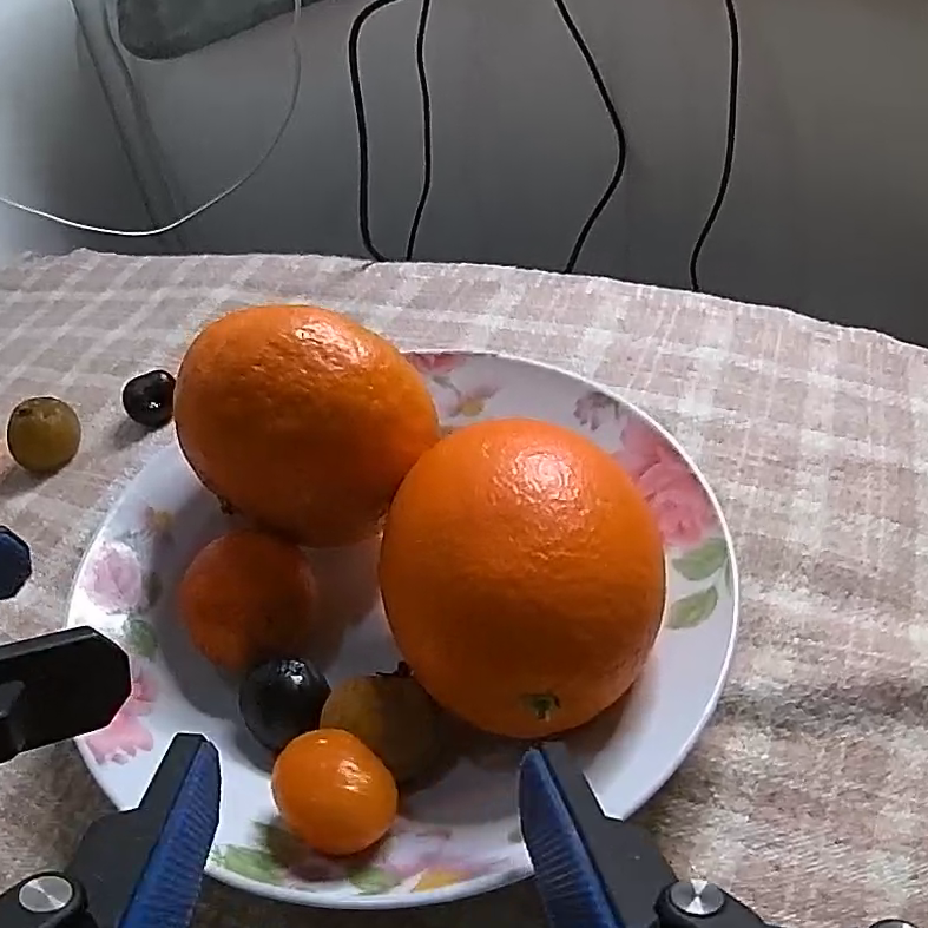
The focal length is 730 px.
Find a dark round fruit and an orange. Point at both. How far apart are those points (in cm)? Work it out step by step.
Dark round fruit: pixel (283, 697), depth ≈ 17.3 cm
Orange: pixel (519, 558), depth ≈ 13.6 cm
Offset in the image plane ≈ 5.9 cm
Depth offset = 17.3 − 13.6 = 3.7 cm
Straight-line distance = √(offset in the image plane² + depth offset²) = √(5.9² + 3.7²) = 7.0 cm
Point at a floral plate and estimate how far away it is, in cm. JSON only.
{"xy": [453, 846], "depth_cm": 13.9}
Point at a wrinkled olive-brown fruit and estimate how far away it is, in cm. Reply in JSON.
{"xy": [40, 435], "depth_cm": 28.7}
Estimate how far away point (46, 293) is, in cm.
43.2
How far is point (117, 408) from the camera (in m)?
0.32
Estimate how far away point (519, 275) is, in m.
0.33
